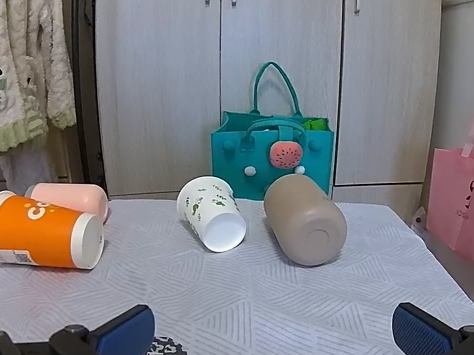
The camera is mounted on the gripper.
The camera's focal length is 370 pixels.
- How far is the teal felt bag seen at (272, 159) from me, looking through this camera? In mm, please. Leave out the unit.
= 849
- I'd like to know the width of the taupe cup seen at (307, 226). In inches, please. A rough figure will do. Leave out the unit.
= 3
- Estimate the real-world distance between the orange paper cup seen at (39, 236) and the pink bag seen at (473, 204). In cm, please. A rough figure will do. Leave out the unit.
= 90
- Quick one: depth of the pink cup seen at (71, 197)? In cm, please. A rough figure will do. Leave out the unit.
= 43
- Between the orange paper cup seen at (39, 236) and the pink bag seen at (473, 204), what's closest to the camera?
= orange paper cup
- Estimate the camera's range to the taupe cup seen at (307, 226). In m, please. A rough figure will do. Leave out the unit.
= 0.37
